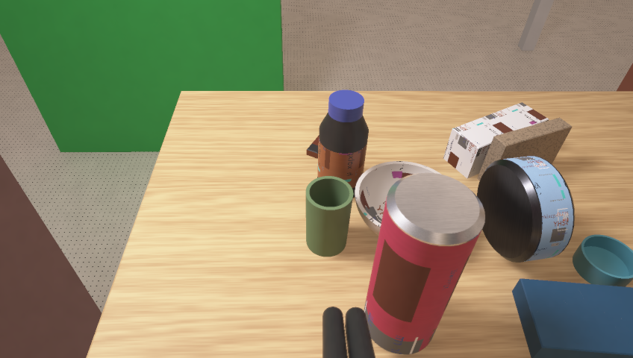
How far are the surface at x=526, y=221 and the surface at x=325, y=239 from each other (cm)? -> 15.4
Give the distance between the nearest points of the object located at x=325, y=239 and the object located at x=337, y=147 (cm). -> 3.1
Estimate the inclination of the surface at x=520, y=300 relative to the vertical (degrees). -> 0
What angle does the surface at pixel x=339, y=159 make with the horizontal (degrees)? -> 90
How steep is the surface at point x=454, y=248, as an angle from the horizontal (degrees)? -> 90
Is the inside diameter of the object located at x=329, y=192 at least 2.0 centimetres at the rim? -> Yes.
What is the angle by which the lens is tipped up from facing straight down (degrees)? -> 46
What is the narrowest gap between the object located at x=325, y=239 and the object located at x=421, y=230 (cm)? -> 4.8
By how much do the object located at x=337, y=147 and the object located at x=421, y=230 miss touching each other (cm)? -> 10.4
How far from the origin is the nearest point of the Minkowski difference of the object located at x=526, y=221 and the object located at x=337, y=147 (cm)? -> 10.4
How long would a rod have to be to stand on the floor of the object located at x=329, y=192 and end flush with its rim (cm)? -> 5.2
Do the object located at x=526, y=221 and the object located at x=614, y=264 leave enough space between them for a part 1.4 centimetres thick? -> Yes.
